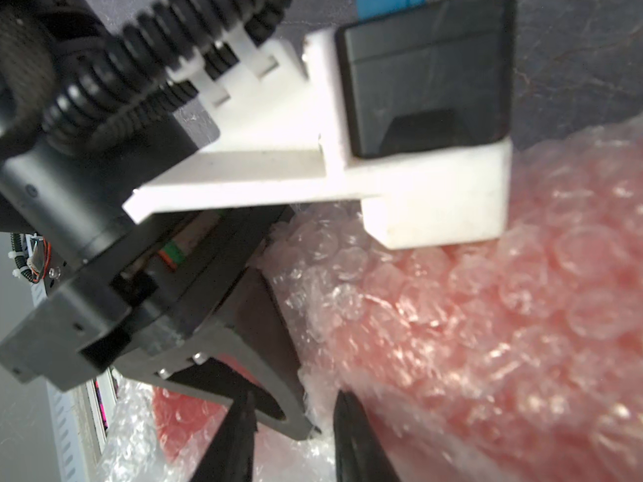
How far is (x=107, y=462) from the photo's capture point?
0.131 m

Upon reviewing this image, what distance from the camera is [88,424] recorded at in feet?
0.938

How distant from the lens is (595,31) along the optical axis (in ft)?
0.435

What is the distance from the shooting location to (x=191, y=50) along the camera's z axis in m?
0.057

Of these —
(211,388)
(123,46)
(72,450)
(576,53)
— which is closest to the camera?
(123,46)

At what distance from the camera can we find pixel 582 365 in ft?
0.221

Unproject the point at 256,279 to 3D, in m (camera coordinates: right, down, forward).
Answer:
(-0.020, 0.011, 0.100)

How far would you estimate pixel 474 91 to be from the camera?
0.061 metres

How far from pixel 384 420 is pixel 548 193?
62 millimetres

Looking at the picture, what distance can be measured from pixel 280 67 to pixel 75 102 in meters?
0.042

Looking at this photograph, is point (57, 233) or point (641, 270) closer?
point (641, 270)

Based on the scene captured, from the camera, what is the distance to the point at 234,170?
78 mm

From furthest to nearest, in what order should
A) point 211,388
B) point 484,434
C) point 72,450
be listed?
1. point 72,450
2. point 211,388
3. point 484,434

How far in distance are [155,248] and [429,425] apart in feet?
0.251

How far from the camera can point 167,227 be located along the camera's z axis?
81 mm

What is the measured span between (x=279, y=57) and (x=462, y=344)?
7.2 cm

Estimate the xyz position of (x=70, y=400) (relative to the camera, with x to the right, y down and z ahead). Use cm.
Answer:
(-24.2, 14.3, 30.4)

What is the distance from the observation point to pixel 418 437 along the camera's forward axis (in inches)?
3.30

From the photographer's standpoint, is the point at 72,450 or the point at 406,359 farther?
the point at 72,450

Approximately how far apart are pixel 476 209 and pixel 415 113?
22 millimetres

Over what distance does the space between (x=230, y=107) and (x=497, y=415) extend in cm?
8.9

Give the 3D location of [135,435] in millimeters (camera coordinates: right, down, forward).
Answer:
(-73, 70, 126)

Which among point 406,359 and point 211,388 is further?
point 211,388
